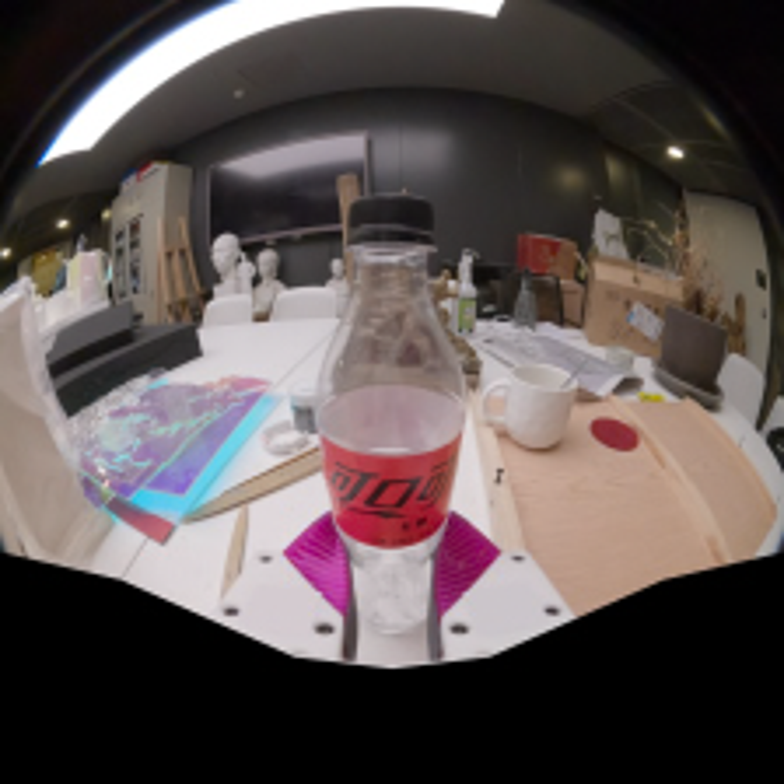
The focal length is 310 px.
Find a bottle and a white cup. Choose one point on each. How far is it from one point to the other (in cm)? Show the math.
Bottle: at (390, 411), depth ≈ 7.6 cm
White cup: at (537, 411), depth ≈ 32.1 cm
Difference across the image ≈ 16.5 cm
Depth difference = 32.1 - 7.6 = 24.5 cm
Straight-line distance = sqrt(difference across the image^2 + depth difference^2) = sqrt(16.5^2 + 24.5^2) = 29.5 cm
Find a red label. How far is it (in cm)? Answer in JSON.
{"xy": [376, 498], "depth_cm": 8.6}
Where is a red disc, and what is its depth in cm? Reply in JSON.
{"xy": [614, 435], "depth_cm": 36.4}
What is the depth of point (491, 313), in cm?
195.7
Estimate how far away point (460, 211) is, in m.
2.084
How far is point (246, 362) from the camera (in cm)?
69.8
